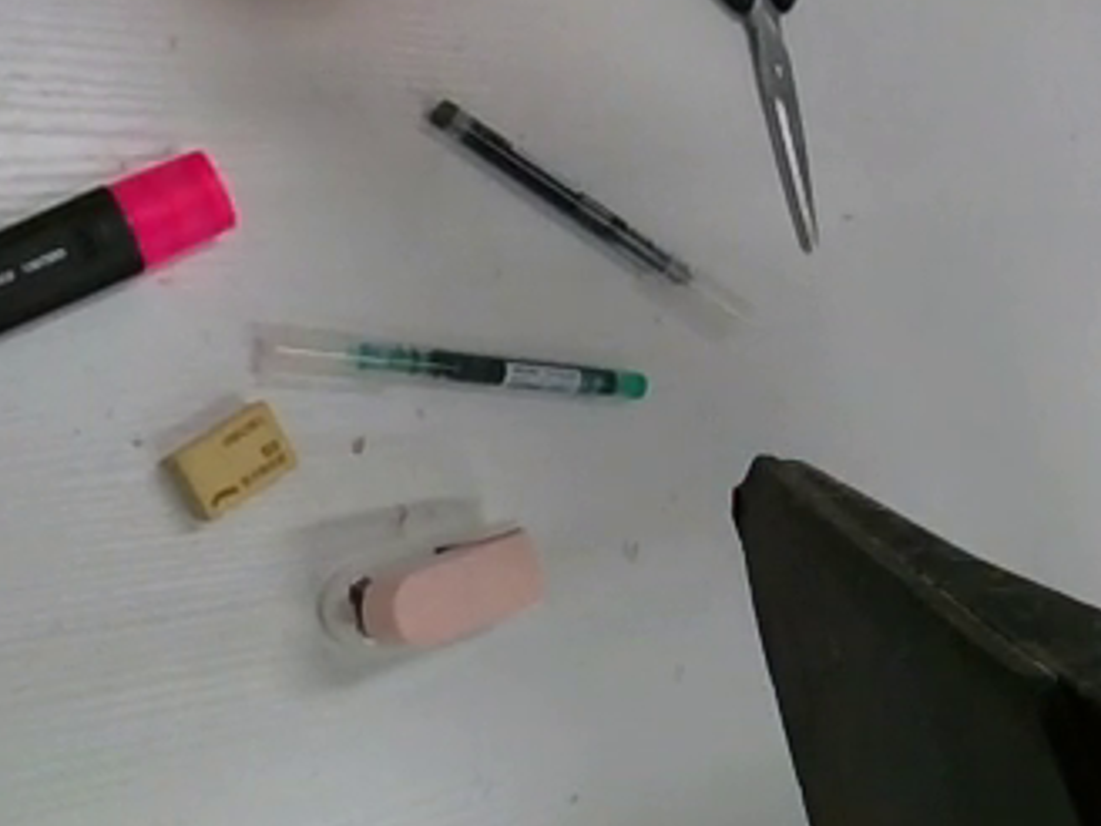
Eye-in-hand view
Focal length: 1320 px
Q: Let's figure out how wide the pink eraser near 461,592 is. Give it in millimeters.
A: 24 millimetres
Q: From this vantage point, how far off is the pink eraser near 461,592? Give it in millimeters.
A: 377 millimetres
